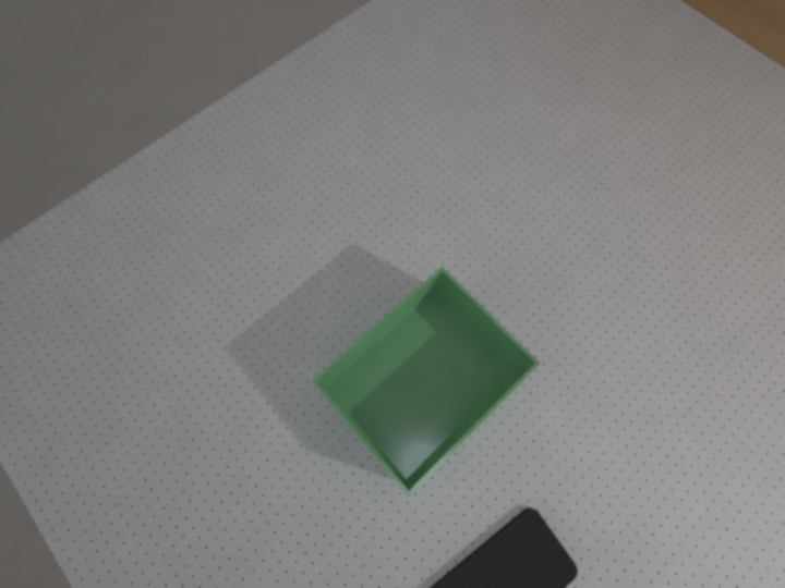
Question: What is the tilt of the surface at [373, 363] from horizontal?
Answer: 0°

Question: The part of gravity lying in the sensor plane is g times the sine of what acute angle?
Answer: 17°

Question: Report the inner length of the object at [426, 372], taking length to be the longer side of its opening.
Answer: 15.7 centimetres

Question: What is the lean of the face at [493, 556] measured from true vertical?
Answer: 90°

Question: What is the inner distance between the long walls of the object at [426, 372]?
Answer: 12.1 centimetres

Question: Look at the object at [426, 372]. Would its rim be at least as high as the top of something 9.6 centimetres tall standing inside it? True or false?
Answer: False

